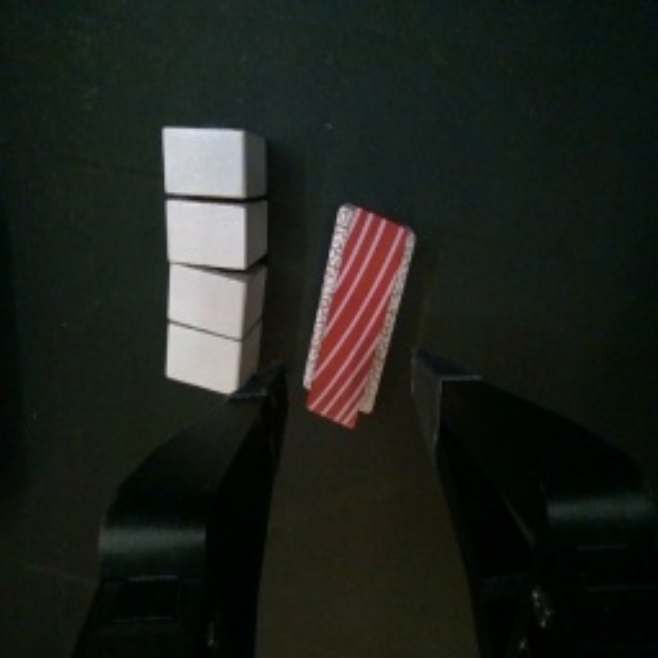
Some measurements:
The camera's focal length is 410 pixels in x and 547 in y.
Under 500 mm from the camera, the desk @ 106,260? Return a boolean. Answer: True
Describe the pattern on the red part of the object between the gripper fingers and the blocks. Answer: It has curved white or pale pink diagonal stripes on a red background.
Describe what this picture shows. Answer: A black two-fingered gripper reaches over a dark surface holding a row of four white blocks and a red striped piece on a pale speckled base, which looks like toy sushi.
Work out how far the desk @ 106,260 is from the point at 561,361. Measure in mm. A rough figure will do. Answer: 261 mm.
The point at 119,389 is how far from the camera (mm)? A rough figure will do. Answer: 257 mm.
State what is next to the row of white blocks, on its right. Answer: A flat, toy-like piece with a red striped top over a pale base is to the right of the white blocks.
